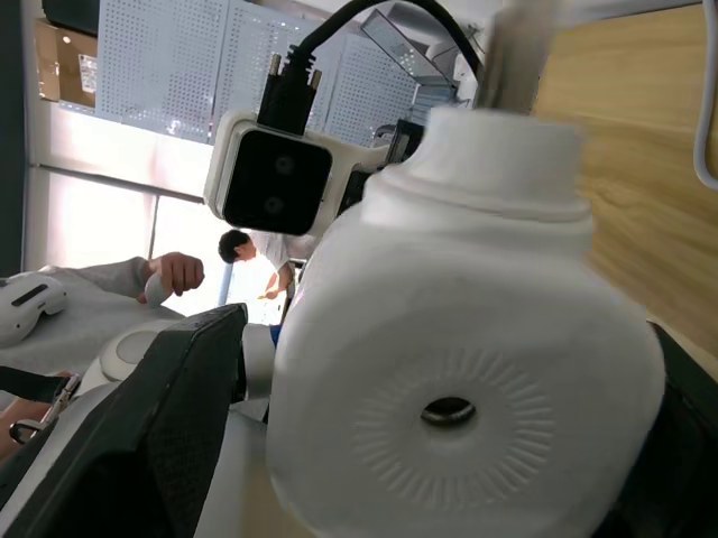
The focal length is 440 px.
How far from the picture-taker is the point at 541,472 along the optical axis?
7.0cm

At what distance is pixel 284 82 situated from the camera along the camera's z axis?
0.18 m

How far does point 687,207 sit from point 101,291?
101.1 centimetres

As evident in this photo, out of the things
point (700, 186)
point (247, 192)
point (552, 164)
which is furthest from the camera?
point (700, 186)

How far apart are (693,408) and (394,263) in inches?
1.82

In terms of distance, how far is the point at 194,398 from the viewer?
2.87 inches

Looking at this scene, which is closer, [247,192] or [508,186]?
[508,186]

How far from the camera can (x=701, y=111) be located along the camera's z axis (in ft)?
1.19

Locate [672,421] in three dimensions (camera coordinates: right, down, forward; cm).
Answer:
(4.5, 2.3, 6.3)

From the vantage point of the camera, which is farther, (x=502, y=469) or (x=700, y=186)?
(x=700, y=186)

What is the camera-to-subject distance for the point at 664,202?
1.265 ft

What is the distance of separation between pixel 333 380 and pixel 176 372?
0.03 meters

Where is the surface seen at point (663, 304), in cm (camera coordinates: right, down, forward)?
(25.7, 3.3, 37.0)

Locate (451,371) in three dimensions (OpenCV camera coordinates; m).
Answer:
(0.013, 0.016, 0.065)

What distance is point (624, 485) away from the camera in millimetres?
71

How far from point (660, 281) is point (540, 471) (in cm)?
38.4

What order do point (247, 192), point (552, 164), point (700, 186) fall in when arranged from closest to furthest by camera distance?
point (552, 164) < point (247, 192) < point (700, 186)

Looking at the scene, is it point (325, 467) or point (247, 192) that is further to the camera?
point (247, 192)

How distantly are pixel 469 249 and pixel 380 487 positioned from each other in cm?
4.3

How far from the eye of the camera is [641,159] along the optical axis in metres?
0.42

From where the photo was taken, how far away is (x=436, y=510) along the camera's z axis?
0.244ft

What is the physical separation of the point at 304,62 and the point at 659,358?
165 mm

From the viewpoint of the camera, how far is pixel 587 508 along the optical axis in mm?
72
